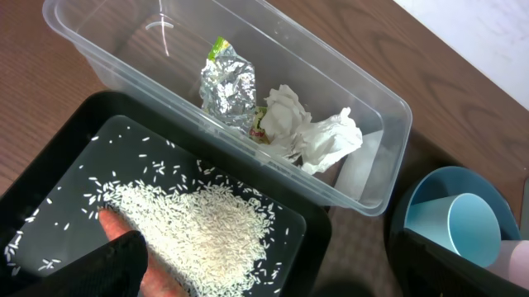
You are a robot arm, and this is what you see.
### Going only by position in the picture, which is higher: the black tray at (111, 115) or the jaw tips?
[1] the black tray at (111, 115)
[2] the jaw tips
[1]

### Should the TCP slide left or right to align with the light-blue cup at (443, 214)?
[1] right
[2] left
[1]

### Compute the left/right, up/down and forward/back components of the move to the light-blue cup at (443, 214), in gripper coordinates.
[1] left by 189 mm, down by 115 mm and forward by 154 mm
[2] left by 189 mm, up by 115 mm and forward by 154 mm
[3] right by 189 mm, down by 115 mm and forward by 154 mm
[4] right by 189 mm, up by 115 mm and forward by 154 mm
[3]

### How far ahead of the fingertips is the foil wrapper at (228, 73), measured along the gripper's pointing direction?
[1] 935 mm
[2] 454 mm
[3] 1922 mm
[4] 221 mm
[4]

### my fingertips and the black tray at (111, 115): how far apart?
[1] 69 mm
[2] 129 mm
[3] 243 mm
[3]

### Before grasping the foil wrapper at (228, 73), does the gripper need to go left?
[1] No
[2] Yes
[2]

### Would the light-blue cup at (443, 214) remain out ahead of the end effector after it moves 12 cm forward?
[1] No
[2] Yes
[2]

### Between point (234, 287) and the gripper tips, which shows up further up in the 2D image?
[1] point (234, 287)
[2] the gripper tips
[2]

